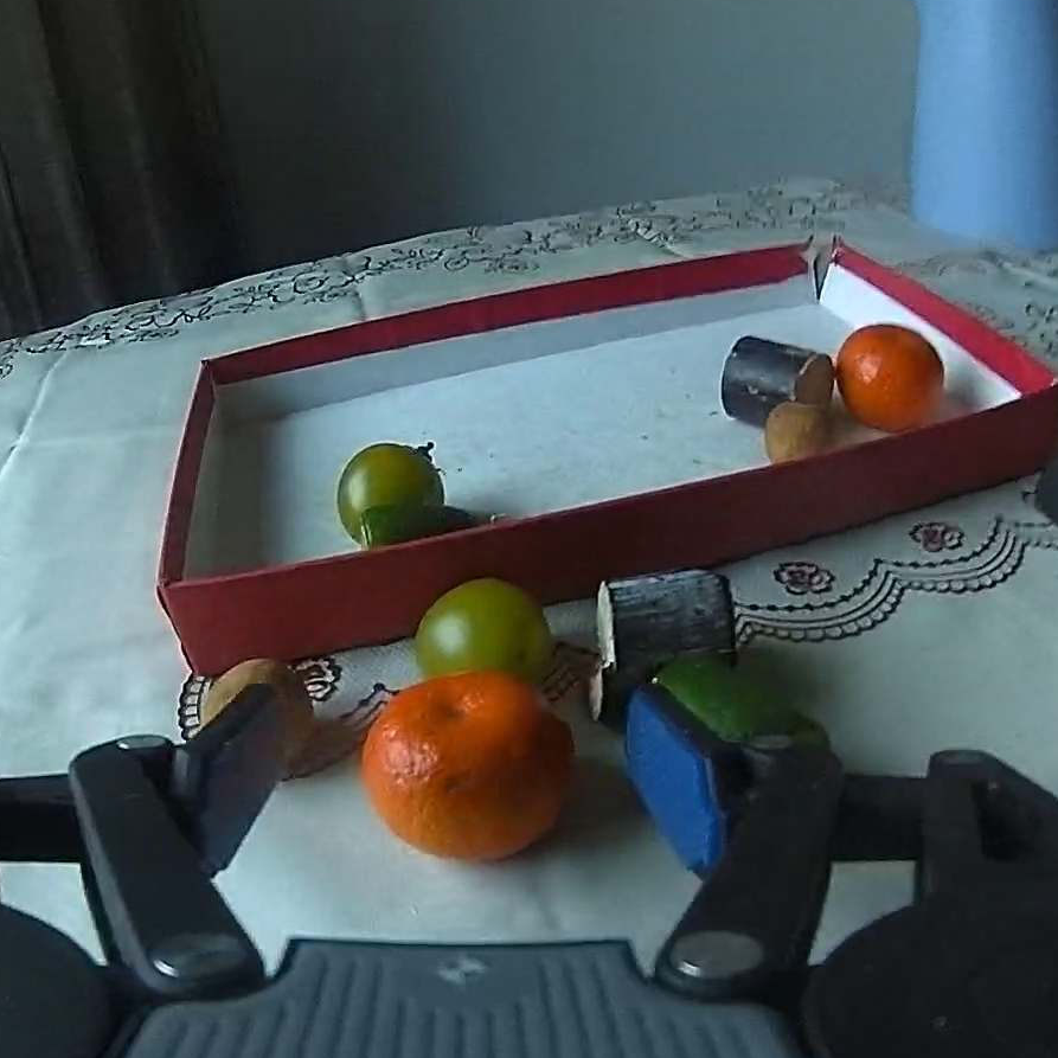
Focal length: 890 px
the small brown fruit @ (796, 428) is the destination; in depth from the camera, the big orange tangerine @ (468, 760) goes farther
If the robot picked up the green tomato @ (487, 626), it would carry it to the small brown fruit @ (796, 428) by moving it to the right in the frame.
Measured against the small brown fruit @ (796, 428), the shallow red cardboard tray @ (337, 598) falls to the left in the image.
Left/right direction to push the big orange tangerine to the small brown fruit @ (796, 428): right.
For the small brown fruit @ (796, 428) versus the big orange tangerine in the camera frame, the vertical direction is up.
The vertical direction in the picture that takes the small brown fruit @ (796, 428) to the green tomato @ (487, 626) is down.
